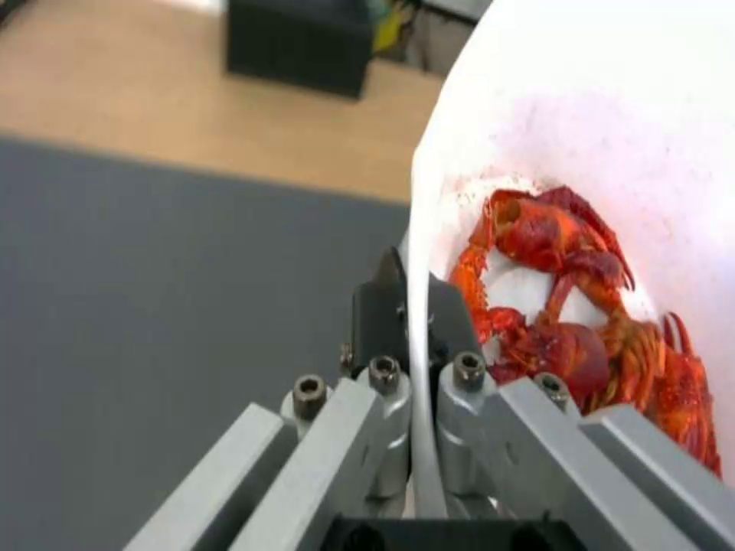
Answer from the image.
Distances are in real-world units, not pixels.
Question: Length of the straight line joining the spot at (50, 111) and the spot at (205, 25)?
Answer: Around 24.2 centimeters, point to point.

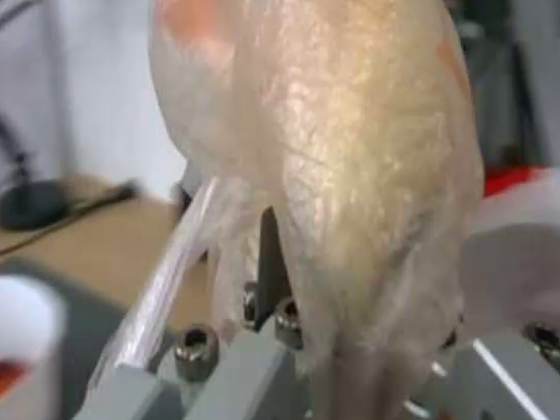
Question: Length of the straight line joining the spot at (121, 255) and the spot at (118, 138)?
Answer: Around 28.0 centimeters, point to point.

